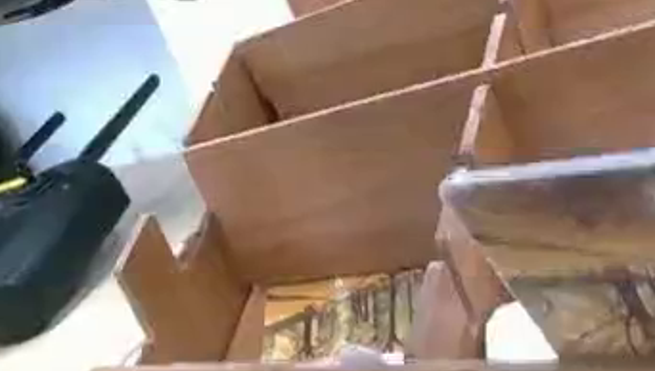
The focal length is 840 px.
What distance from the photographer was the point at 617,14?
0.734 ft

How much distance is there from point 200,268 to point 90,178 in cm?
28.2

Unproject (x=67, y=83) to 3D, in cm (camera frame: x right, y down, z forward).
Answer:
(-22.6, -8.9, 72.2)

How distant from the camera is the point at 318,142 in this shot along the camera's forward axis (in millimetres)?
226

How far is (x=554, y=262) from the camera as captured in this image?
11.1cm

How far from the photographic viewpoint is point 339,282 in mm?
245

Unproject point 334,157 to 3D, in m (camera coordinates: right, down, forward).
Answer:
(0.002, -0.007, 0.226)

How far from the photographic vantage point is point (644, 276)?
109mm

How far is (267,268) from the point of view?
0.26 meters

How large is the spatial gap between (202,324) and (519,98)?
0.11 m

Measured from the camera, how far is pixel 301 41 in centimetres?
26.7

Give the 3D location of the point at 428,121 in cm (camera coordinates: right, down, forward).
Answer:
(2.5, -1.6, 20.9)

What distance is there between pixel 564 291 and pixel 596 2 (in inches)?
5.15

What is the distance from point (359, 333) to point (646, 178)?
141 mm

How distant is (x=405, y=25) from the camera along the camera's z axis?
0.25 m

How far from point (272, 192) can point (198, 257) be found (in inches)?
1.24

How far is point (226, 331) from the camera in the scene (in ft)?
0.83

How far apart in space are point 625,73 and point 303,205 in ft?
0.31
